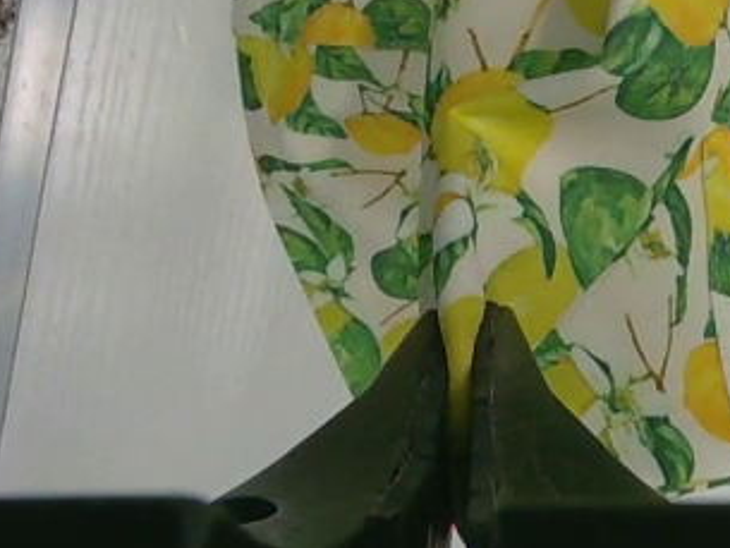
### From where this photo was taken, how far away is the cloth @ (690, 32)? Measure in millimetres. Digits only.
159

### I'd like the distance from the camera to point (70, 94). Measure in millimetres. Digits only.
253

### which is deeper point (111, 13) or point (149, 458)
point (149, 458)

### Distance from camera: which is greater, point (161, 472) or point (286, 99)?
point (161, 472)

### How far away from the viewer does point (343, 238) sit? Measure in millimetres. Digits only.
257

